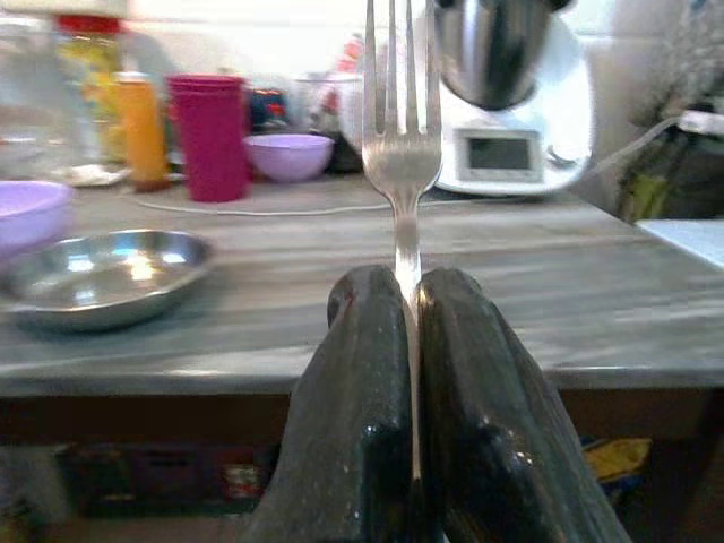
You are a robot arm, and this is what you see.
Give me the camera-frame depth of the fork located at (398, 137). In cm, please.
Around 12.3 centimeters.
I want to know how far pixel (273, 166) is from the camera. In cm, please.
70.0 centimeters or so.
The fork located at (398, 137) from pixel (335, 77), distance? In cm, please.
Approximately 72.9 centimeters.
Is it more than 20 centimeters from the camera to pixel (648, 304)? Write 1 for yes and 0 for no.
1
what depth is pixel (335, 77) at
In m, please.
Around 0.790 meters.
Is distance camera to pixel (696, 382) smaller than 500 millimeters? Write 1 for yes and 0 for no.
1
